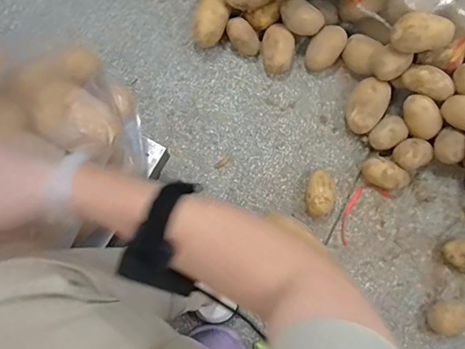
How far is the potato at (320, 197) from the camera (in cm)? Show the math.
Edges: (320, 169), (320, 218)
Actual span ≈ 9.0 cm
Span in the image = 218 - 169 = 49 px
Focal length ≈ 420 px
Depth = focal length · actual span / span in the image = 420 · 9.0 / 49 = 77.1 cm
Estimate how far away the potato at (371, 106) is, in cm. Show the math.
Edges: (386, 82), (352, 132)
Actual span ≈ 11.8 cm
Span in the image = √((386 - 352)² + (132 - 82)²) = 60 px
Depth = focal length · actual span / span in the image = 420 · 11.8 / 60 = 82.6 cm
